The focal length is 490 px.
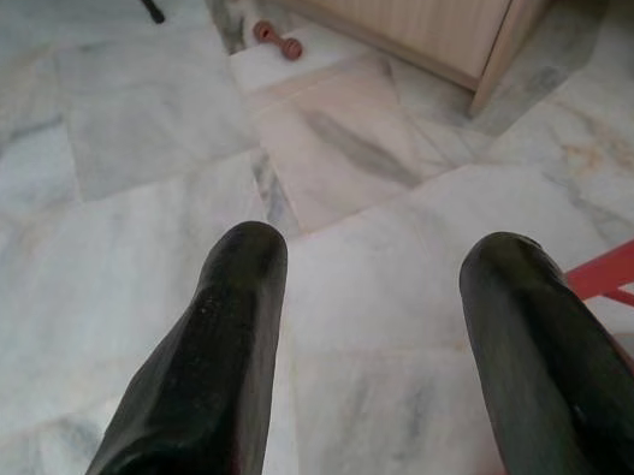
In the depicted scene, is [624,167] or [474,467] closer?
[474,467]

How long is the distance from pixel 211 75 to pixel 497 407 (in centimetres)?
95.8

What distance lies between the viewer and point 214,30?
0.996 metres

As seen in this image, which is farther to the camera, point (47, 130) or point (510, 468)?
point (47, 130)

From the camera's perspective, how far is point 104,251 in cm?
79.8

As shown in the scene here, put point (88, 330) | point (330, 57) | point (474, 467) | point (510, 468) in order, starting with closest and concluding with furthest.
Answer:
1. point (510, 468)
2. point (474, 467)
3. point (88, 330)
4. point (330, 57)

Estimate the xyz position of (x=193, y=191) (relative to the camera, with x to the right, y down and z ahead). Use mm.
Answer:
(-212, -78, 841)

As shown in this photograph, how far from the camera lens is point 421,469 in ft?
2.109

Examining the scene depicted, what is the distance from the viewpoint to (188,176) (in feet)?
2.801

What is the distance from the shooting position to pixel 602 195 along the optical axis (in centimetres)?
82.8

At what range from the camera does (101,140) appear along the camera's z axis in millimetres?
891

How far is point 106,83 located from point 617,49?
40.29 inches

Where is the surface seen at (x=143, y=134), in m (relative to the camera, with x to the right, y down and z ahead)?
(-0.314, -0.187, 0.893)

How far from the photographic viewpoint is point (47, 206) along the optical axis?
2.752ft

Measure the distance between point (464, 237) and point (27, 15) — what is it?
985 mm

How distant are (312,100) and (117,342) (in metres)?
0.538

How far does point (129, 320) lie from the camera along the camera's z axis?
747 mm

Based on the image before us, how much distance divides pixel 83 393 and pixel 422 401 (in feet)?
1.584

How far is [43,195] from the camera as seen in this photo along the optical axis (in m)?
0.848

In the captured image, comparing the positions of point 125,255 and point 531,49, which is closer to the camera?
point 125,255

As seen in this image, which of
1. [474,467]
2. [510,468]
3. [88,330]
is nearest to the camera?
[510,468]

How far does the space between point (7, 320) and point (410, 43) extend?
79.3cm

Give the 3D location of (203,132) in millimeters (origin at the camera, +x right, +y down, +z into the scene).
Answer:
(-206, -190, 892)
